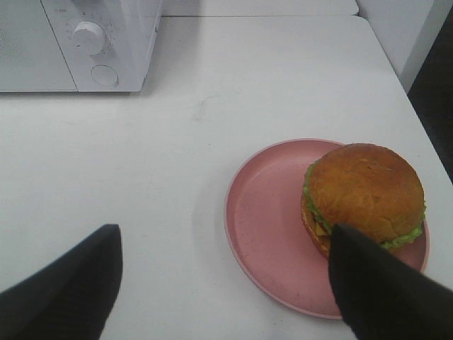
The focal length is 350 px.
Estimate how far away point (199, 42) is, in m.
0.622
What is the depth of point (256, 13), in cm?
68.2
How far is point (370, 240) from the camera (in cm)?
10.1
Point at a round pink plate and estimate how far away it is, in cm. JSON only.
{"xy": [265, 219], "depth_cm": 38.5}
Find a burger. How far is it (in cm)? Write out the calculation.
Position in the image: (364, 193)
Edge pixels: (301, 202), (423, 196)
Apparent size = sqrt((423 - 301)^2 + (202 - 196)^2) = 122 px
Real size: about 10.8 cm
Distance = focal length * real size / apparent size = 350 * 10.8 / 122 = 31.0 cm
